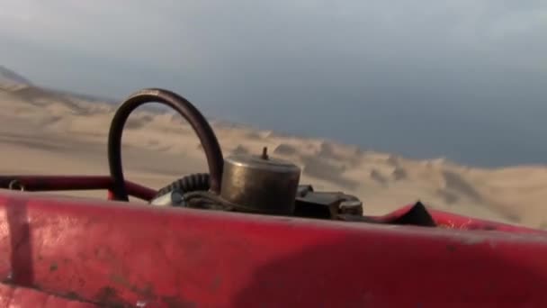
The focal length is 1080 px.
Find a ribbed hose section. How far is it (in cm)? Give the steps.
Location: (188, 184)
Endpoints: (156, 194), (210, 178)
Apparent size = √((210 − 156)² + (194 − 178)²) = 56 px
True size ≈ 14.1 cm
Depth = focal length × true size ÷ apparent size = 1080 × 14.1 ÷ 56 = 271.9 cm
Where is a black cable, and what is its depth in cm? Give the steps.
Location: (184, 113)
Endpoints: (108, 135), (216, 137)
Apparent size = √((216 − 108)² + (137 − 135)²) = 108 px
True size ≈ 25.8 cm
Depth = focal length × true size ÷ apparent size = 1080 × 25.8 ÷ 108 = 258.0 cm
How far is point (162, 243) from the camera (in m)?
1.998
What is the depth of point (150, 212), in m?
2.025
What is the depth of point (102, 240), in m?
2.031
